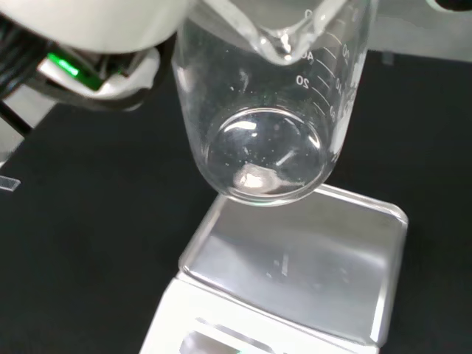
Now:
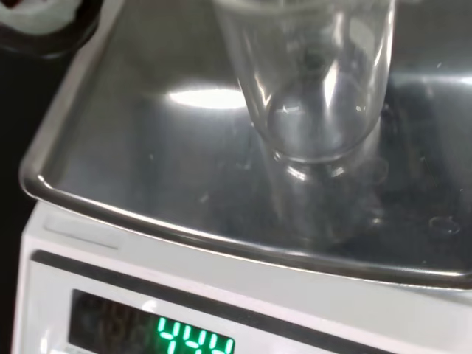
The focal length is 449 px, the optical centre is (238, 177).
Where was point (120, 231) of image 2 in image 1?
[220, 301]
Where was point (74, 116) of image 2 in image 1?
[205, 242]
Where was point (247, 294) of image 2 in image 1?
[278, 340]
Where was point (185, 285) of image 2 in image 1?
[248, 332]
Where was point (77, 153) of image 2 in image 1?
[205, 260]
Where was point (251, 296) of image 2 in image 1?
[280, 342]
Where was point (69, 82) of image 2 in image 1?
[205, 226]
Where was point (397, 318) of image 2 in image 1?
out of view
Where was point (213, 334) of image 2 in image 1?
out of view
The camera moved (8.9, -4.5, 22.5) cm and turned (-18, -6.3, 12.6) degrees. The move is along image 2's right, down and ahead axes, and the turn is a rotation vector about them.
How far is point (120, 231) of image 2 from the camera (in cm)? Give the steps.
Same point in image 1: (220, 301)
Lens distortion: small
Without the rotation = (220, 301) rotated by (18, 6.3, -12.6) degrees = (281, 154)
Disparity in x = 281 - 120 = 161 px
Pixels from centre = 281 - 238 = 43 px
Depth = (focal length × move right - pixels from centre × move ahead) / disparity = (449 × 8.9 - 43 × 22.5) / 161 = (3996.1 - 967.5) / 161 = 3028.6 / 161 = 18.8 cm
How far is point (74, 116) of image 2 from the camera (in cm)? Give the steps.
Same point in image 1: (205, 242)
Lens distortion: small
Without the rotation = (205, 242) rotated by (18, 6.3, -12.6) degrees = (254, 101)
Disparity in x = 254 - 74 = 180 px
Pixels from centre = 254 - 238 = 16 px
Depth = (focal length × move right - pixels from centre × move ahead) / disparity = (449 × 8.9 - 16 × 22.5) / 180 = (3996.1 - 360) / 180 = 3636.1 / 180 = 20.2 cm
